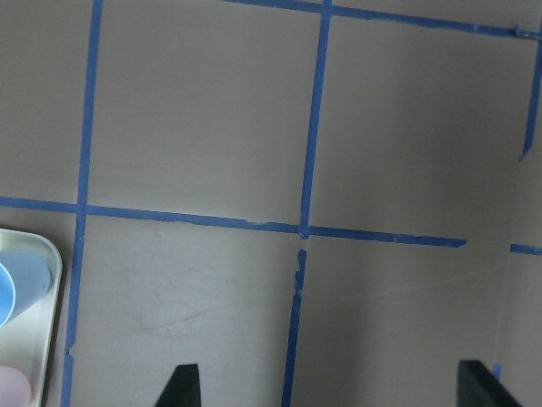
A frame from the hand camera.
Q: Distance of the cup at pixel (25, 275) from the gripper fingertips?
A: It's 35.1 cm.
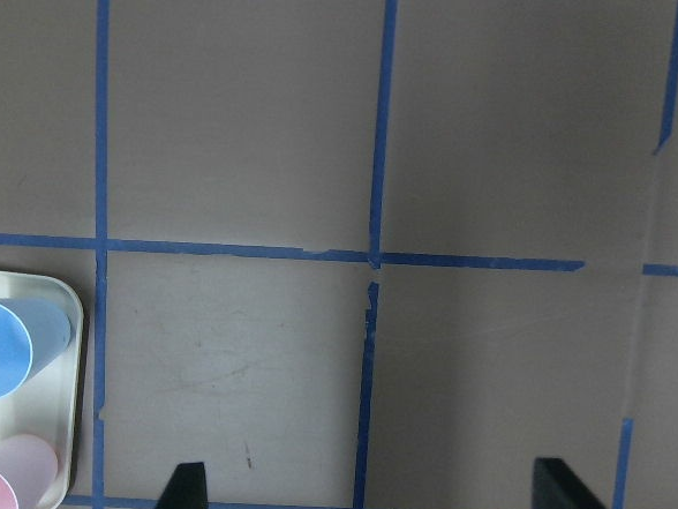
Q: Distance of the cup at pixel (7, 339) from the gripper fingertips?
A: It's 41.2 cm.
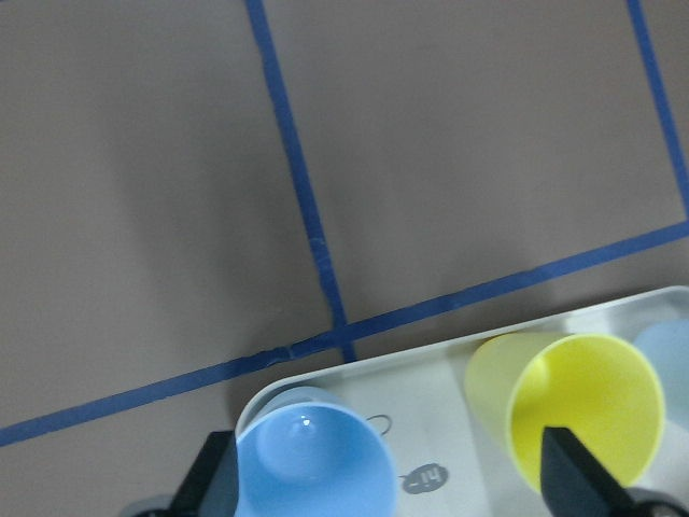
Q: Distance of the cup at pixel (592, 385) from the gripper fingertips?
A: It's 15.0 cm.
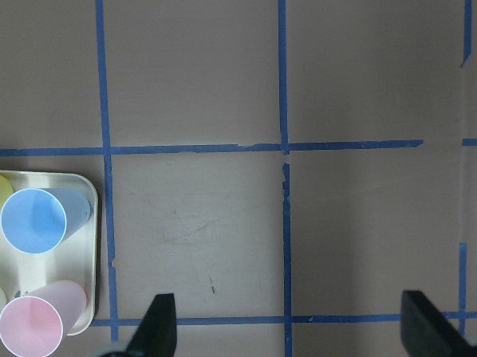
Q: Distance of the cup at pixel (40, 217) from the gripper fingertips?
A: It's 42.8 cm.
